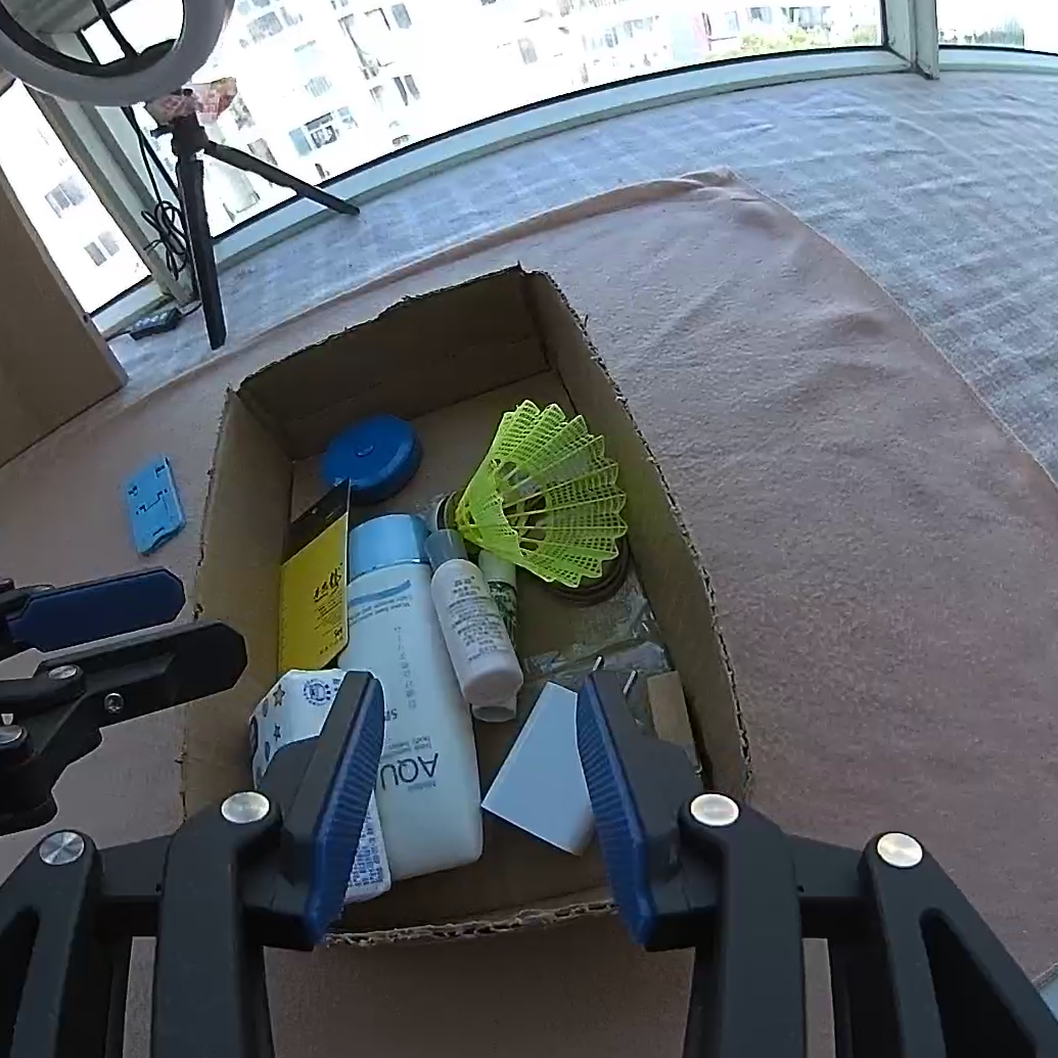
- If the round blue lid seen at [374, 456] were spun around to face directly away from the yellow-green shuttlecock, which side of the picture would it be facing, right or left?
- Left
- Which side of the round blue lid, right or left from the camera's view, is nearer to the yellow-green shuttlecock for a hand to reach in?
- Right
